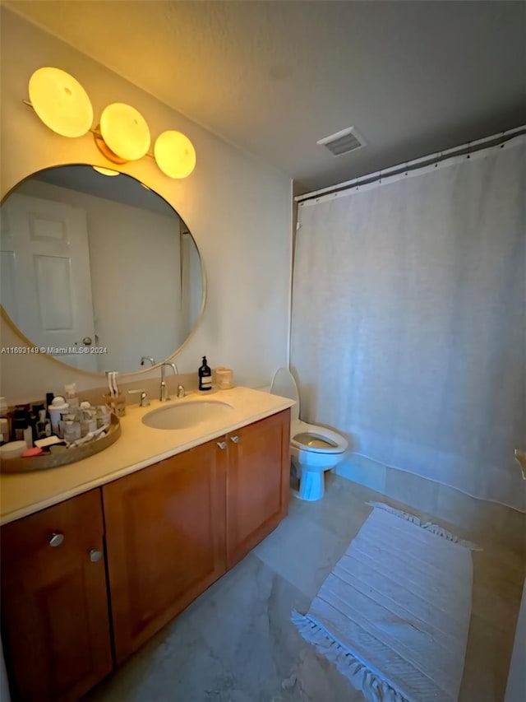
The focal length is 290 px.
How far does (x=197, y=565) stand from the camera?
117cm

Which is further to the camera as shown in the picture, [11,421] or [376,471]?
[376,471]

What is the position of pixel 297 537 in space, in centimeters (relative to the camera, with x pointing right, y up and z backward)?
(19, -105, -164)

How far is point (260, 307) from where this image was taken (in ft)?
6.84

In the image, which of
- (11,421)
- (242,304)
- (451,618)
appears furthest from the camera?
(242,304)

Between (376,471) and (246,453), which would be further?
(376,471)

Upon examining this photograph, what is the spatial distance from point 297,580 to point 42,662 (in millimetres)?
1004

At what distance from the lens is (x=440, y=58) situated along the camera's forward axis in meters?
1.16

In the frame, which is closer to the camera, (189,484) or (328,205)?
(189,484)

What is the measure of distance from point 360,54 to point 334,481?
2410mm

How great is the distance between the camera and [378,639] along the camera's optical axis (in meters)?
1.16

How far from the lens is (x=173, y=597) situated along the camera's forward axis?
1107mm

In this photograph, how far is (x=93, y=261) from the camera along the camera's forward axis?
1.28m

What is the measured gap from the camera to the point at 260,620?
3.94 feet

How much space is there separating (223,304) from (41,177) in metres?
1.00

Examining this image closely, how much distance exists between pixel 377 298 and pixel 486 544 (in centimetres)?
153

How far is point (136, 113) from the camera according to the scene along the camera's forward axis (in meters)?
1.19

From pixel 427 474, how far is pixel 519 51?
2067 millimetres

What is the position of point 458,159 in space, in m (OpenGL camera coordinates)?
(1.06, 1.04, -1.58)

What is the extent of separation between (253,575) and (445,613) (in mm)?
844

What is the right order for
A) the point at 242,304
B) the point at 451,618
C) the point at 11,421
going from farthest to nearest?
1. the point at 242,304
2. the point at 451,618
3. the point at 11,421

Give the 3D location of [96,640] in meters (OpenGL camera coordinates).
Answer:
(-0.51, -0.89, -0.89)

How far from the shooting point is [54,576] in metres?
0.78
